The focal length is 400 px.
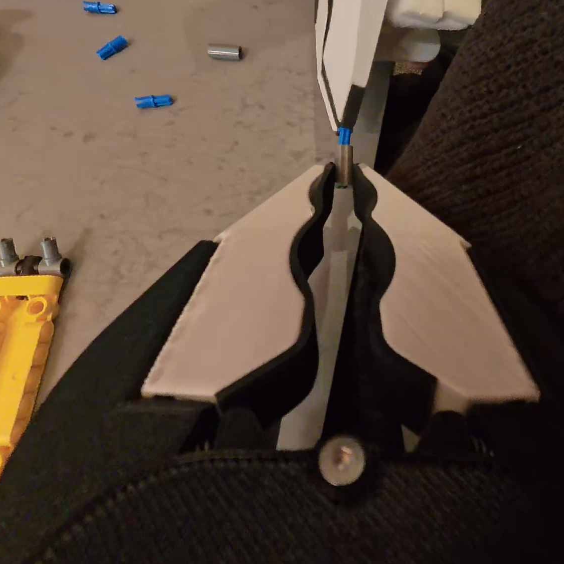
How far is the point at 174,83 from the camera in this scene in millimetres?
198

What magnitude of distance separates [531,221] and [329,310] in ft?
0.28

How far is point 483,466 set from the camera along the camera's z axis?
2.11 inches

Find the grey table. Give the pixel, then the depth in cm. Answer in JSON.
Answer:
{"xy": [76, 167], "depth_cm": 19.1}

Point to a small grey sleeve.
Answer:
(343, 161)

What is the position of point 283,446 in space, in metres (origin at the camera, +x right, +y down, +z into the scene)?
(0.003, 0.052, 0.150)

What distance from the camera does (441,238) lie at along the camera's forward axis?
3.63 inches

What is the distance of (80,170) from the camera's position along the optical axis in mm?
190

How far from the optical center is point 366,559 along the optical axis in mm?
50

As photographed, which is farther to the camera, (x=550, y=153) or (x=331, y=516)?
(x=550, y=153)

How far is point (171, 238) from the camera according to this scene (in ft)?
0.58

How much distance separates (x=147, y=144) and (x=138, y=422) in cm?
15.4

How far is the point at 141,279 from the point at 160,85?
10.0 centimetres

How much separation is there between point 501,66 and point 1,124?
0.22 m

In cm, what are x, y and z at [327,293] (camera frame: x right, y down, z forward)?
(1.9, 0.3, 16.1)

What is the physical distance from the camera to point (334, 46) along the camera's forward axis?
0.13m

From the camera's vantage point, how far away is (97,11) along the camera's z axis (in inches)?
8.47
